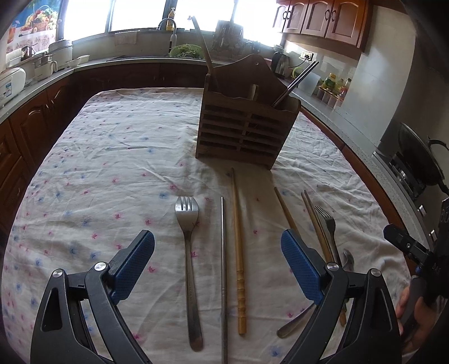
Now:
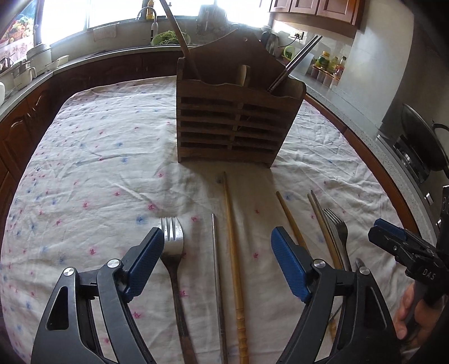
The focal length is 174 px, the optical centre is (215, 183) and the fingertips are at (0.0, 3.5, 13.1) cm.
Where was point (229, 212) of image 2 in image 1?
[235, 198]
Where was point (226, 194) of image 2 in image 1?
[233, 184]
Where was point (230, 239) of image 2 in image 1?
[235, 217]
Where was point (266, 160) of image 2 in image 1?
[267, 162]
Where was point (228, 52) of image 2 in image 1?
[242, 73]
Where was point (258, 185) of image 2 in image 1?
[260, 181]
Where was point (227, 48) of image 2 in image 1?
[241, 70]
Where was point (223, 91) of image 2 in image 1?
[237, 103]
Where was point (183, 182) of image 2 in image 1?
[199, 172]
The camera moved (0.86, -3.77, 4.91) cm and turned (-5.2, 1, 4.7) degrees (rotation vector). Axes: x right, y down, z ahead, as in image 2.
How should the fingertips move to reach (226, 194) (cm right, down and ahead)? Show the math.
In image 1: (233, 184)
Lens distortion: small
Corrected for the turn = (233, 184) rotated by (5.2, -1, -4.7) degrees = (229, 167)
Shift in y = 167 - 194 = -27 px
Pixels from centre = 167 - 183 = -16 px
Depth = (focal length * move down - pixels from centre * move ahead) / shift = (174 * (-3.77) - (-16) * 4.91) / (-27) = (-655.98 - (-78.56)) / (-27) = -577.42 / (-27) = 21.4 cm
Right of the camera = (x - centre x) * depth / focal length = (226 - 215) * 21.4 / 174 = 1.4 cm
Down from the camera = (y - centre y) * depth / focal length = (194 - 183) * 21.4 / 174 = 1.4 cm
Offset = (right, down, depth) - fingertips = (1.4, 1.4, 21.4) - (0.0, 3.5, 13.1) = (1.4, -2.1, 8.3) cm
Would the fingertips close on that exact spot? no
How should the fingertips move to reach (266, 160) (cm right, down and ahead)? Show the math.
In image 1: (267, 162)
Lens distortion: small
Corrected for the turn = (267, 162) rotated by (5.2, -1, -4.7) degrees = (262, 142)
Shift in y = 142 - 160 = -18 px
Pixels from centre = 142 - 183 = -41 px
Depth = (focal length * move down - pixels from centre * move ahead) / shift = (174 * (-3.77) - (-41) * 4.91) / (-18) = (-655.98 - (-201.31)) / (-18) = -454.67 / (-18) = 25.3 cm
Right of the camera ~ 7.6 cm
Down from the camera ~ -3.5 cm
Offset = (right, down, depth) - fingertips = (7.6, -3.5, 25.3) - (0.0, 3.5, 13.1) = (7.6, -7.0, 12.2) cm
Would the fingertips close on that exact spot? no
